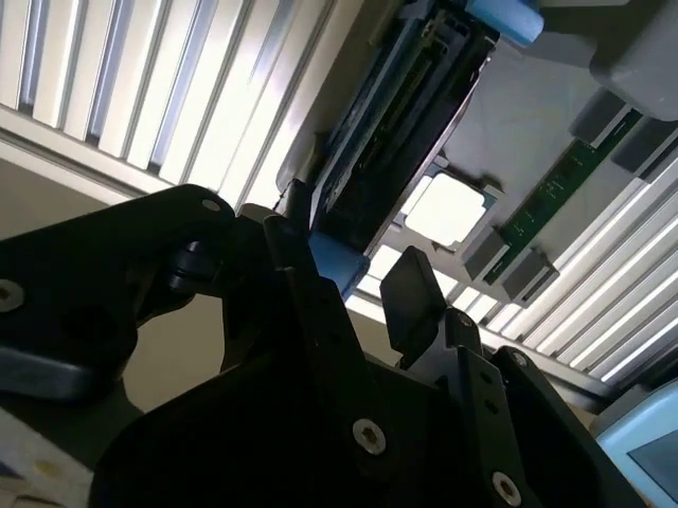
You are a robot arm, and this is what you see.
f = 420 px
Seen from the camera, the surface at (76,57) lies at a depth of 243 millimeters.
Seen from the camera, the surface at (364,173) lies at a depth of 117 millimeters.
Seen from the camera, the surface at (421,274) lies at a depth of 137 millimeters.
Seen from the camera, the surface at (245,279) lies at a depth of 102 millimeters.
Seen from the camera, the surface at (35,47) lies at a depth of 241 millimeters.
